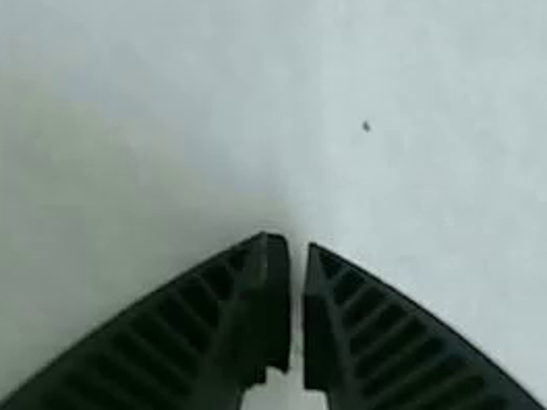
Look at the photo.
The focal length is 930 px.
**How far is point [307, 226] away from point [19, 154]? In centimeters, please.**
3.9cm

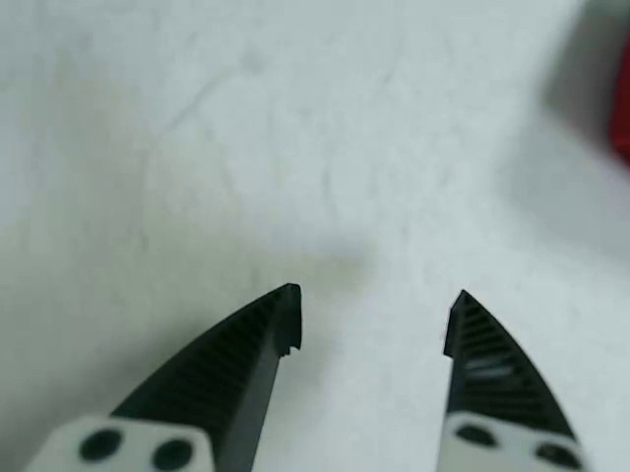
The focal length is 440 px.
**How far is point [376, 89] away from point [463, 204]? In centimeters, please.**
5.8cm

